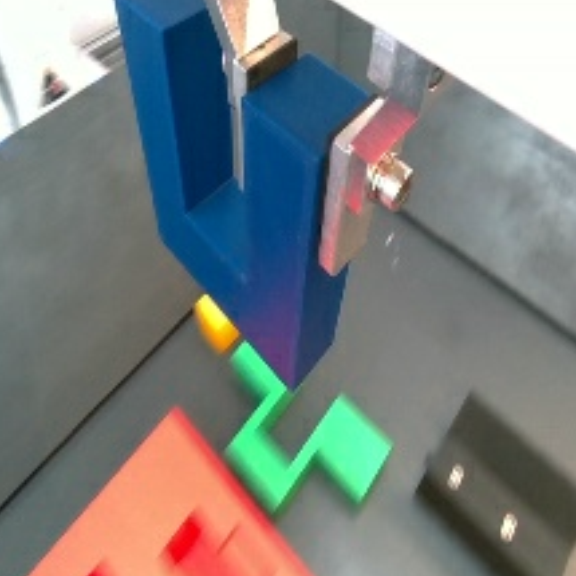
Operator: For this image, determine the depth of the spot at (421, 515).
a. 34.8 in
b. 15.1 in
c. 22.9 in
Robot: b.
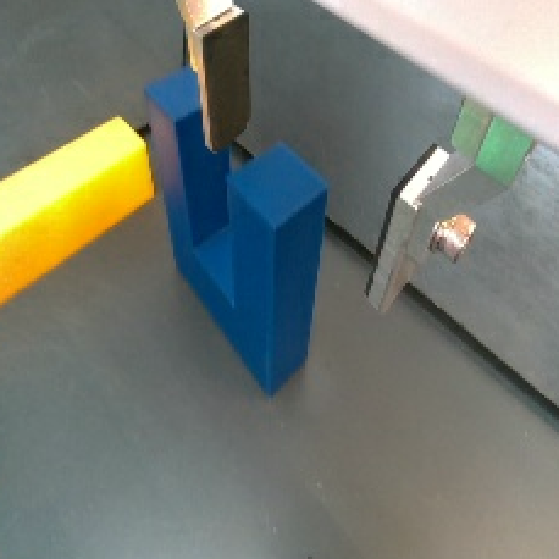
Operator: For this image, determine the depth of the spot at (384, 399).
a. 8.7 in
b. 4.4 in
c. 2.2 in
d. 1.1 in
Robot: a.
